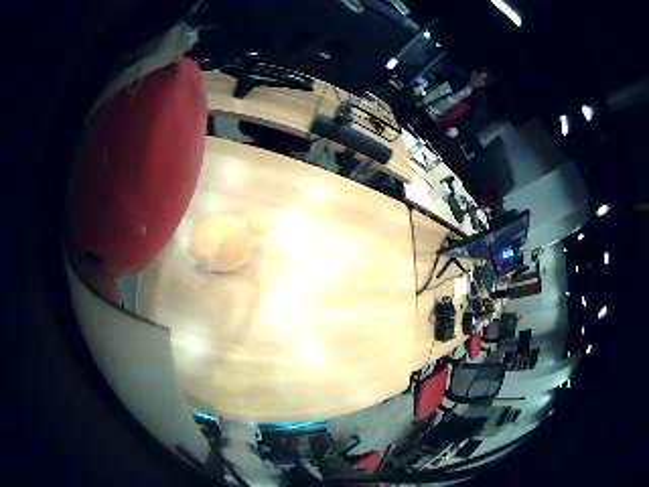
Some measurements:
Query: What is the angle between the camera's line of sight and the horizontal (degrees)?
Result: 64
